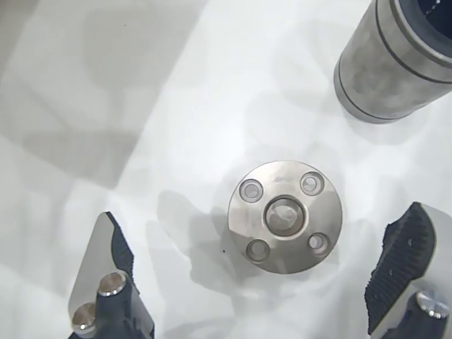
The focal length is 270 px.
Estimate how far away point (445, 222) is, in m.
0.087
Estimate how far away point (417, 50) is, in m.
0.086
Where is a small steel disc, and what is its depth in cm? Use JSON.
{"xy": [285, 217], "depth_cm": 13.1}
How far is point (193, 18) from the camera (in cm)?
15.4
